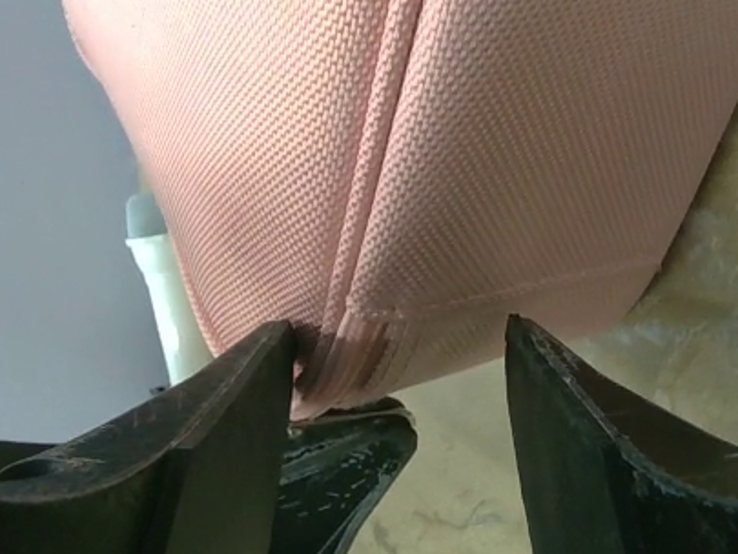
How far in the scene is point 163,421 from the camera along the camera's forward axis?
0.092 m

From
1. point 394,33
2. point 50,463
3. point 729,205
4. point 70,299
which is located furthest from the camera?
point 70,299

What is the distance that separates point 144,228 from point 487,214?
1.294ft

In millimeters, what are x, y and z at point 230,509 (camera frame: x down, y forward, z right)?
(32, 100, -19)

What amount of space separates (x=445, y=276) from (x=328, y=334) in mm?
26

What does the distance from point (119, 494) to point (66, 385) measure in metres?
0.703

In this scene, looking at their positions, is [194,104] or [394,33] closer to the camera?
[394,33]

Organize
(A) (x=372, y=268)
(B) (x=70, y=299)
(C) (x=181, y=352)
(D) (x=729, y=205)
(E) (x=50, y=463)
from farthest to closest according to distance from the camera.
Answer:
(B) (x=70, y=299)
(C) (x=181, y=352)
(D) (x=729, y=205)
(A) (x=372, y=268)
(E) (x=50, y=463)

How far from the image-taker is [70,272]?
690 mm

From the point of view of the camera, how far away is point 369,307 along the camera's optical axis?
136 millimetres

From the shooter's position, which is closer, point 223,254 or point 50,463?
point 50,463

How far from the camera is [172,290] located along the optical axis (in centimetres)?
49.9

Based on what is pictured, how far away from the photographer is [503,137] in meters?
0.121

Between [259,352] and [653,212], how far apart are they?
0.093m

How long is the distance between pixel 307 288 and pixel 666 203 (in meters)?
0.083

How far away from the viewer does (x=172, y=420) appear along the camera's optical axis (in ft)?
0.303

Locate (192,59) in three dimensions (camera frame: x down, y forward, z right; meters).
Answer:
(-0.044, 0.145, -0.036)

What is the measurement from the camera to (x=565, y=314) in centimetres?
17.0

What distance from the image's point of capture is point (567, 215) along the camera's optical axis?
0.471ft

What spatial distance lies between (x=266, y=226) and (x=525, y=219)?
0.050 meters

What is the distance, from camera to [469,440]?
0.268m

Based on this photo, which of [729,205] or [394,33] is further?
[729,205]

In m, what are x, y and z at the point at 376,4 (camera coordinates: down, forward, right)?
(-0.041, 0.107, 0.001)
